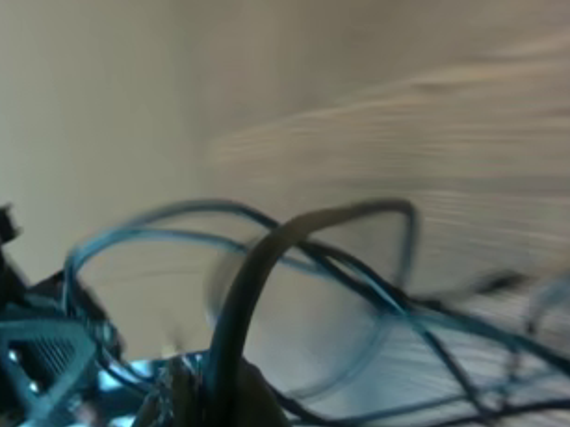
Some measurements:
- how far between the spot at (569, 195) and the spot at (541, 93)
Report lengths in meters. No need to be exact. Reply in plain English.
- The vector from the spot at (569, 195) to the spot at (541, 93) has a length of 0.05 m.
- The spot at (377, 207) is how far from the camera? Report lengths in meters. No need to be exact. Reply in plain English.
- The camera depth at the spot at (377, 207) is 0.50 m.
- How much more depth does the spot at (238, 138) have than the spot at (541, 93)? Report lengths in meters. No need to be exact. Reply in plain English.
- How much farther the spot at (238, 138) is than the spot at (541, 93) from the camera: 0.49 m.
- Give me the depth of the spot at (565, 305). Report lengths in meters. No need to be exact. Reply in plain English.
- The distance from the camera to the spot at (565, 305) comes out to 0.33 m.
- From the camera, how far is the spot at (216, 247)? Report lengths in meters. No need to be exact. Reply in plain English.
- The camera depth at the spot at (216, 247) is 1.07 m.
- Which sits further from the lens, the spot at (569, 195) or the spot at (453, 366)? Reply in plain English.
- Of the spot at (453, 366) and the spot at (569, 195), the more distant from the viewpoint is the spot at (453, 366).
